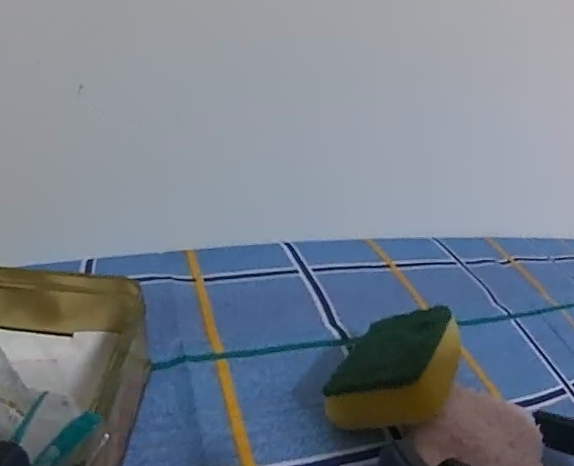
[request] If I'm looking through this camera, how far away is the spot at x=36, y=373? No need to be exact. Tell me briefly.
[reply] Estimated at 19 centimeters.
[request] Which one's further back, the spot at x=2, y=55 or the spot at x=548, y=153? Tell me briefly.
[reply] I'd go with the spot at x=548, y=153.
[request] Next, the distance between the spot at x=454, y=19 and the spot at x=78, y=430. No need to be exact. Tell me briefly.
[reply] Estimated: 38 centimeters.
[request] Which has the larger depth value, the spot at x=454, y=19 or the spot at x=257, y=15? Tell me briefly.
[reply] Farther: the spot at x=454, y=19
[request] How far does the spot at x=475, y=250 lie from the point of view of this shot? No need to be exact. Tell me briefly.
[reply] I'd estimate 41 centimeters.
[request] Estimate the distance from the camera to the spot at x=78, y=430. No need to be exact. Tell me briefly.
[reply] Roughly 11 centimeters.
